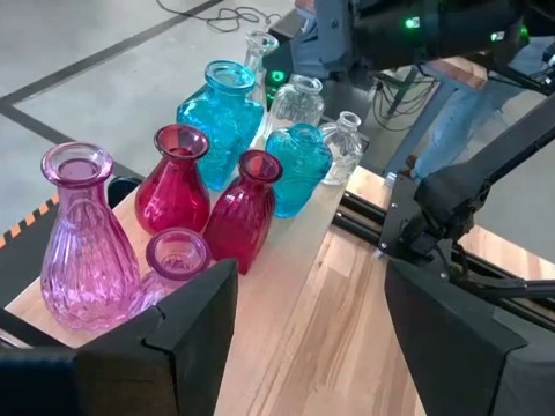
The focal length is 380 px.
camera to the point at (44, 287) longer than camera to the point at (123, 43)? No.
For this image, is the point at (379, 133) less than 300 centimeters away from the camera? Yes.
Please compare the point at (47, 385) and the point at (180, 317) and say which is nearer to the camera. Going with the point at (47, 385).
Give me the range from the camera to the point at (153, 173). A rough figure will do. 32 centimeters, roughly.
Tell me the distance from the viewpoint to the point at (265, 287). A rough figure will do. It's roughly 35 centimeters from the lens.
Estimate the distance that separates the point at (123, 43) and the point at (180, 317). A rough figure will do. 280 centimeters
